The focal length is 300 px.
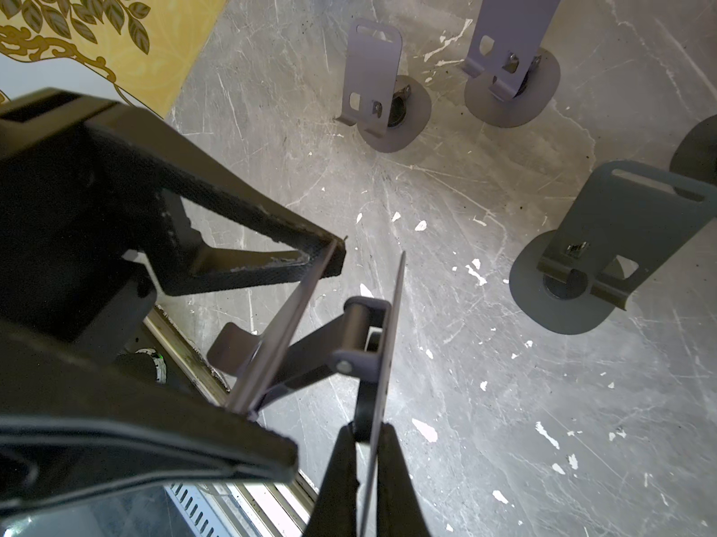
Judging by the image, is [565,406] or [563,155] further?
[563,155]

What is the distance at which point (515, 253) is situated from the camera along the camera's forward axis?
285 millimetres

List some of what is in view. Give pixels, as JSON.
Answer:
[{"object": "phone stand", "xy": [359, 318]}]

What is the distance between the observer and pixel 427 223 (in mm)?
318

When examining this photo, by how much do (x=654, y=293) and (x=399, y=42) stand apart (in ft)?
0.943

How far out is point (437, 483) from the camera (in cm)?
28.1

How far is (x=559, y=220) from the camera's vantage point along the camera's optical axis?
27.6 centimetres

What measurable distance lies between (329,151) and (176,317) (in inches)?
11.95

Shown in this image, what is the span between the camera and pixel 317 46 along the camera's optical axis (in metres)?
0.404

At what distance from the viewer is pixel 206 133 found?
0.457 meters

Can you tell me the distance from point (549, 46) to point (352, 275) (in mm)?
291

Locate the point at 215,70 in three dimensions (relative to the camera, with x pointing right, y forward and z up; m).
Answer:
(-0.221, 0.470, 0.286)

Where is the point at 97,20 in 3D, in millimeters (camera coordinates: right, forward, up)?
(-372, 435, 329)

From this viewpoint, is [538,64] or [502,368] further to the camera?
[538,64]

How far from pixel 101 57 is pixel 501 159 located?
584mm

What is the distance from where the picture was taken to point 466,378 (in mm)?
285

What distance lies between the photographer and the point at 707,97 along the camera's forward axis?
0.819 feet
